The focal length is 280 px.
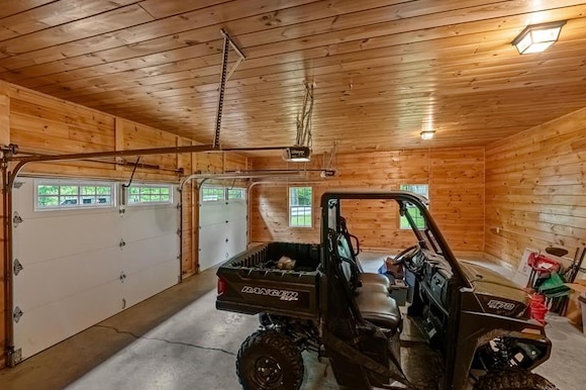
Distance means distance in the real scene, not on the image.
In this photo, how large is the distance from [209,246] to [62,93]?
393 cm

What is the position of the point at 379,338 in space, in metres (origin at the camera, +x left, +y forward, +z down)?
(-0.63, 2.03, 1.06)

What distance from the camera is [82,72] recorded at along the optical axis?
242 centimetres

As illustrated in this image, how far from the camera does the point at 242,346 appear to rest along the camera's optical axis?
223 cm

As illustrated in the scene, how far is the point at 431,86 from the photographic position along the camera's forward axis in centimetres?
292

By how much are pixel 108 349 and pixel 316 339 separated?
7.62ft

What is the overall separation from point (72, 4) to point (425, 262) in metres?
3.18

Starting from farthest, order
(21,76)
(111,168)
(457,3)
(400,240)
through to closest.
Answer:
(400,240) > (111,168) > (21,76) > (457,3)

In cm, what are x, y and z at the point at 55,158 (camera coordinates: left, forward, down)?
(215, 244, -33)

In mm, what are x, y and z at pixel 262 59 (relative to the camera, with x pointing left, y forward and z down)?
(253, 2249, -1095)

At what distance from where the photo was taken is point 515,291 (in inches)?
78.7

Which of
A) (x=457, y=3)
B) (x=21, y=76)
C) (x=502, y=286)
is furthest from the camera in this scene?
(x=21, y=76)

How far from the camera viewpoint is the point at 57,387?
229cm

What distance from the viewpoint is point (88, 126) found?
3.44m

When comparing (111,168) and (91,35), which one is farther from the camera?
(111,168)

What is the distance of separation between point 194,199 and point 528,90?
537cm

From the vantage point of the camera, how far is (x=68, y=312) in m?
3.09

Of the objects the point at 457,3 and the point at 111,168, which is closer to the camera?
the point at 457,3

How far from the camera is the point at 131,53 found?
2095 millimetres

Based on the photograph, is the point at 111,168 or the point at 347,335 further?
the point at 111,168

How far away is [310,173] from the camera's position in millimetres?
7511

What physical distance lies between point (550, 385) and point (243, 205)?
695 centimetres

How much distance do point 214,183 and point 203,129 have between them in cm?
186
